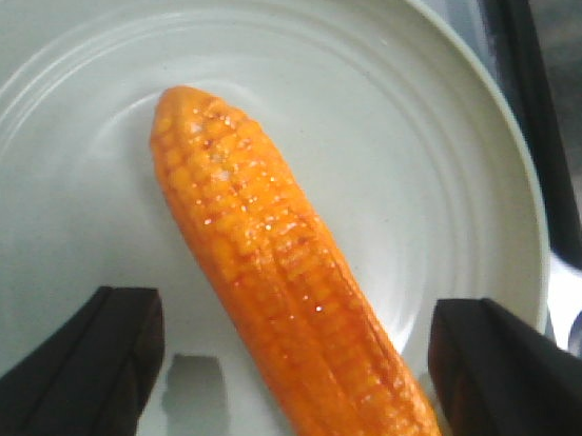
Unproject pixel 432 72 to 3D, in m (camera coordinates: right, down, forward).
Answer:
(0.048, -0.050, 0.175)

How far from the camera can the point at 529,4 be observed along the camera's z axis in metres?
0.162

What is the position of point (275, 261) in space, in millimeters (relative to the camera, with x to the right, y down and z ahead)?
(-4, 12, 138)

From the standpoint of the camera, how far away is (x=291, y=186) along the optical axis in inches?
5.64

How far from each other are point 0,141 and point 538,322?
0.176m

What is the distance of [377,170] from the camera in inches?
7.17

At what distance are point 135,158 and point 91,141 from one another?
0.015 metres

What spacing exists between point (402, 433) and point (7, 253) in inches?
4.99

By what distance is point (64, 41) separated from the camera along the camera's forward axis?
0.164 meters

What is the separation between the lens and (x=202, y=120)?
14.1 centimetres

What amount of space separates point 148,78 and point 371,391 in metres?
0.120

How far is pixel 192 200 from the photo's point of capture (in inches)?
5.50

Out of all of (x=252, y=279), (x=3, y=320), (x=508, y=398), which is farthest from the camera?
(x=3, y=320)

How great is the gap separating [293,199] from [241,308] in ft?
0.106

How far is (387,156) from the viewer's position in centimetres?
18.2

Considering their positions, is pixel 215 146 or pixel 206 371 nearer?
pixel 215 146

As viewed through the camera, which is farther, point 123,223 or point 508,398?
point 123,223

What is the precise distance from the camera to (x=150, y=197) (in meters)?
0.172

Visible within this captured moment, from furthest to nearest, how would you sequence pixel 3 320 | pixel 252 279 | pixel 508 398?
1. pixel 3 320
2. pixel 252 279
3. pixel 508 398

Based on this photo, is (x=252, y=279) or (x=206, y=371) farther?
(x=206, y=371)

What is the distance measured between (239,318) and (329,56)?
97 millimetres

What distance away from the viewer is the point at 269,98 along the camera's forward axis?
0.585 feet

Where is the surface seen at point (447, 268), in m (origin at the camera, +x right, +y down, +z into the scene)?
(0.055, 0.018, 0.181)
